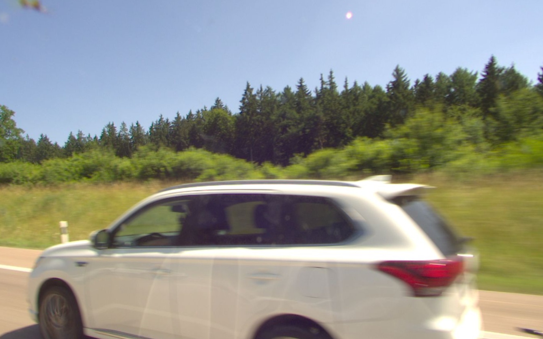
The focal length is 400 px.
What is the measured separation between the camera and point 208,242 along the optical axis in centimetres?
325

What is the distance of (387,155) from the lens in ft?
66.5

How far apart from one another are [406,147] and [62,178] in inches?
996

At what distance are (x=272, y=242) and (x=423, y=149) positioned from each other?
19.4 m

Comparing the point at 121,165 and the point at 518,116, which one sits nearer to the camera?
the point at 121,165

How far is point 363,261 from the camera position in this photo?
246 cm

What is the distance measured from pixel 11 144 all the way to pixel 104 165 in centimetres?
5962

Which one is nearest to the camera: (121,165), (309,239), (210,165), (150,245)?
(309,239)

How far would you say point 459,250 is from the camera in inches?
91.9

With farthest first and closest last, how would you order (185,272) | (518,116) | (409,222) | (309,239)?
1. (518,116)
2. (185,272)
3. (309,239)
4. (409,222)

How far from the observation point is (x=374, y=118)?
7992cm

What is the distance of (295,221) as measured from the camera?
9.09ft

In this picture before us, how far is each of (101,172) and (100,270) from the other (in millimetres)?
27315

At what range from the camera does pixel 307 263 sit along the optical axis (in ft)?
8.49

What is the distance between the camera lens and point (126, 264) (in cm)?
346

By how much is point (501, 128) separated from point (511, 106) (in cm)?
242

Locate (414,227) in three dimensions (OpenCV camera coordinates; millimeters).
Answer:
(860, 341, 2451)

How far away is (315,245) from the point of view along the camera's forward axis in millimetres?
2970

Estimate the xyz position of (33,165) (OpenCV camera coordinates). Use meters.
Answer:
(-23.86, -0.38, 38.63)

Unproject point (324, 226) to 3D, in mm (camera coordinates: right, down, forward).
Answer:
(378, 395, 2858)

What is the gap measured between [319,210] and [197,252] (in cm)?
104

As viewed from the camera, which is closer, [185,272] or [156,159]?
[185,272]
